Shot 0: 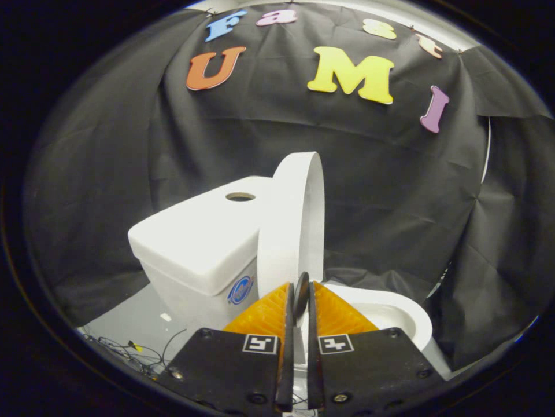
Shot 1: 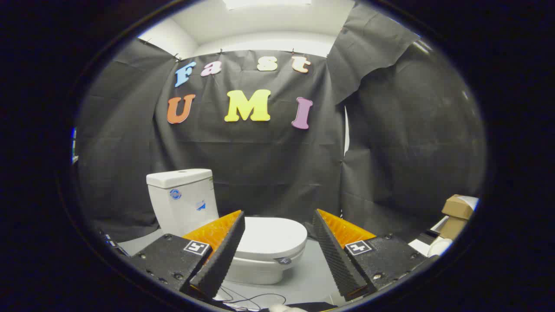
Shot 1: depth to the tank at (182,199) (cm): 40.1
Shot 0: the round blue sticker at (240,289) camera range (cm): 16.9
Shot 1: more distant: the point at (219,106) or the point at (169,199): point at (219,106)
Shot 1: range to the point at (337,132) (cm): 103.5
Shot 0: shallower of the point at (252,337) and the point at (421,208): point at (252,337)
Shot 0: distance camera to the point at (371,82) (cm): 57.1
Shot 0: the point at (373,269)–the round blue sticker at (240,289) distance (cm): 112.1
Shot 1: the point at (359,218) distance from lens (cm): 71.8
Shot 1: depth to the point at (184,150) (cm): 106.9
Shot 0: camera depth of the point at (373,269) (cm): 101.4
